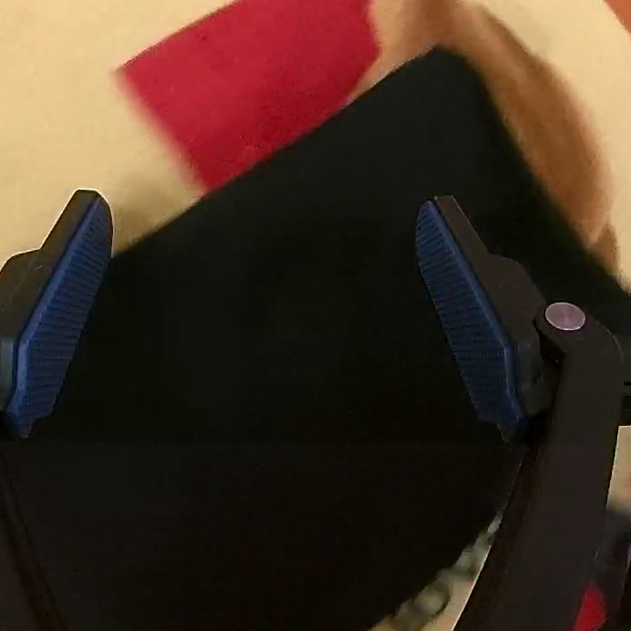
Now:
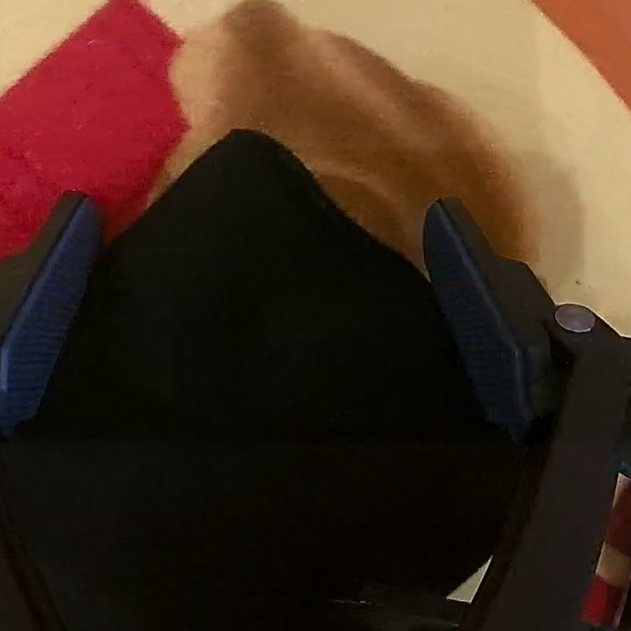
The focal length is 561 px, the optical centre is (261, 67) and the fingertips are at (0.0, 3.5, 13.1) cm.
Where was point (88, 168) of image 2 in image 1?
[306, 66]
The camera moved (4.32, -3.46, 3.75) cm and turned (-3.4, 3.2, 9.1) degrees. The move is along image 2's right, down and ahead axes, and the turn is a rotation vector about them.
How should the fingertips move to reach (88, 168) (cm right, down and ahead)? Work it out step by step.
In image 1: (306, 66)
Lens distortion: small
With the camera's turn undone = (306, 66) rotated by (3.4, -3.2, -9.1) degrees = (271, 28)
Disparity in x = 271 - 88 = 183 px
Pixels from centre = 271 - 261 = 10 px
Depth = (focal length × move right - pixels from centre × move ahead) / disparity = (561 × 4.32 - 10 × 3.75) / 183 = (2423.52 - 37.5) / 183 = 2386.02 / 183 = 13.0 cm
Right of the camera ≈ -4.2 cm
Down from the camera ≈ 2.5 cm
From the fingertips = (right, down, depth) - fingertips = (-4.2, 2.5, 13.0) - (0.0, 3.5, 13.1) = (-4.2, -1.0, -0.1) cm
Between the fingers? maybe
